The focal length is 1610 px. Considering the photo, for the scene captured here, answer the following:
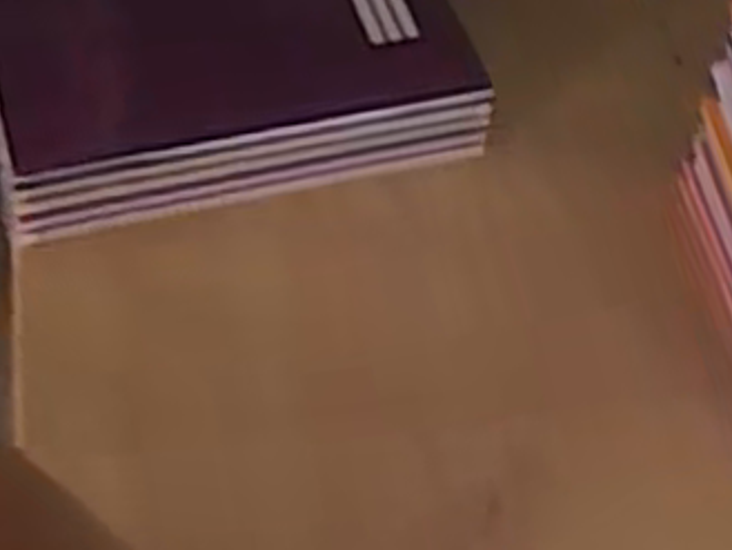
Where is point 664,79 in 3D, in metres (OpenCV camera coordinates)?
(0.175, -0.115, 0.944)

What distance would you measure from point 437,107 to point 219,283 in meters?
0.151

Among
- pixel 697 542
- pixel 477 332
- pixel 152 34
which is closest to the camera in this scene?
pixel 697 542

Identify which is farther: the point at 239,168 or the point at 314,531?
the point at 239,168

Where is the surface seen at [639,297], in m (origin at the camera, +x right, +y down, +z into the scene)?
(0.142, 0.011, 0.840)

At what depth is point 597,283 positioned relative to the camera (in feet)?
2.785

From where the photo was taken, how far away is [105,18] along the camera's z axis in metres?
0.924

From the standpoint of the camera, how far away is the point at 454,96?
0.867m

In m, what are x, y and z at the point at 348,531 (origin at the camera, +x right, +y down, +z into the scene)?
(-0.009, 0.123, 0.781)

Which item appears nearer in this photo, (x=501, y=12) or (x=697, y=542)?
(x=697, y=542)

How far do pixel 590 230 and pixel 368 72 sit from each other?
0.149m

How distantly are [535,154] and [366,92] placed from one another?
108 mm

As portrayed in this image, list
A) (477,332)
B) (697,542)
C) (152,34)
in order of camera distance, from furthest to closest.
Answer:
1. (152,34)
2. (477,332)
3. (697,542)

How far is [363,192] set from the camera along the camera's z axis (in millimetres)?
890

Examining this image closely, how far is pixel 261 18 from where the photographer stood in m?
0.917

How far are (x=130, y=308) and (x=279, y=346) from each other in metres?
0.079

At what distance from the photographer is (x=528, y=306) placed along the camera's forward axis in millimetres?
848

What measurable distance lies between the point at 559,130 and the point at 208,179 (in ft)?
0.689

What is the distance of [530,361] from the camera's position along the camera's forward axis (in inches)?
32.50

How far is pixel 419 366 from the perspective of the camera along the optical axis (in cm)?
83.0

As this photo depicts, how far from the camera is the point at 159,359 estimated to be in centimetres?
82.1

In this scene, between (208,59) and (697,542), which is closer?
(697,542)

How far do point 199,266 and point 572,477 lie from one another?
225 mm
